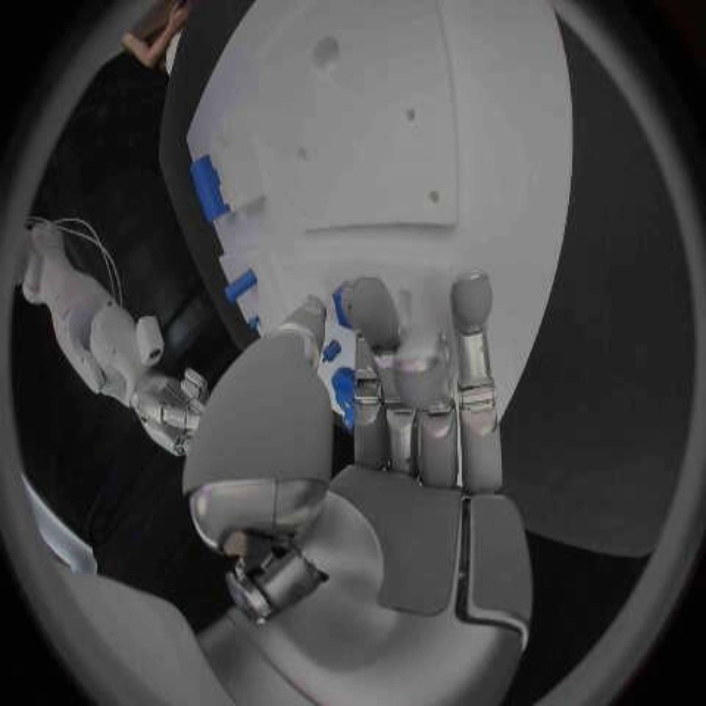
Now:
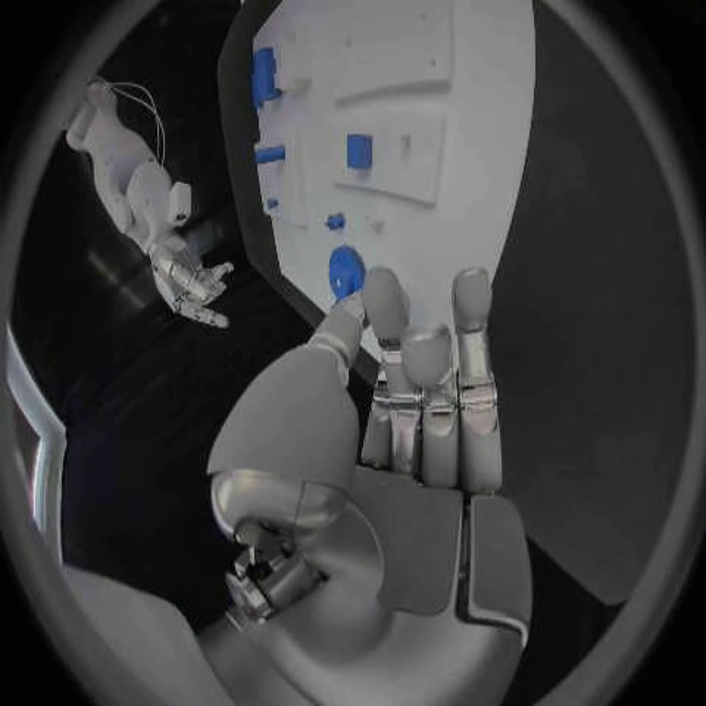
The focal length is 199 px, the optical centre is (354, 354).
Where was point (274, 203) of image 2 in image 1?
[257, 319]
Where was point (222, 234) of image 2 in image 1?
[204, 319]
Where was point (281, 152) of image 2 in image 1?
[251, 278]
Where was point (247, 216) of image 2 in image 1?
[227, 313]
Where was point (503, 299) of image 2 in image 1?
[517, 414]
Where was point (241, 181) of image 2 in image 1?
[213, 280]
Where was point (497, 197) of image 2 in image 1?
[514, 344]
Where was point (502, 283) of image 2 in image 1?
[515, 403]
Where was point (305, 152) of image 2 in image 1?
[277, 274]
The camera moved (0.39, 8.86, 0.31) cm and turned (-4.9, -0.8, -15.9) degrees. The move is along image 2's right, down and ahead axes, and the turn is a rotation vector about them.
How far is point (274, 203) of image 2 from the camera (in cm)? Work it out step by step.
Same point in image 1: (257, 319)
Lens distortion: too large to triangulate
Estimated depth ≈ 25.7 cm
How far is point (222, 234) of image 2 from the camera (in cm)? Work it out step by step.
Same point in image 1: (204, 319)
Lens distortion: too large to triangulate
Estimated depth ≈ 92.4 cm
